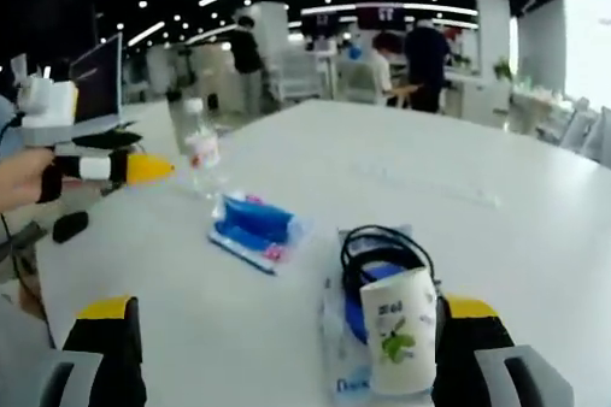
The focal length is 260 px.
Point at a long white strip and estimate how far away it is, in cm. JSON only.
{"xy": [158, 25], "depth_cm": 403.6}
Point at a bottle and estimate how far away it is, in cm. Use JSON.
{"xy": [201, 140], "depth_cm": 39.8}
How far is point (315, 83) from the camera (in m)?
2.804
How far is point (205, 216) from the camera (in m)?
0.404
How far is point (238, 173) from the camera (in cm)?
52.8
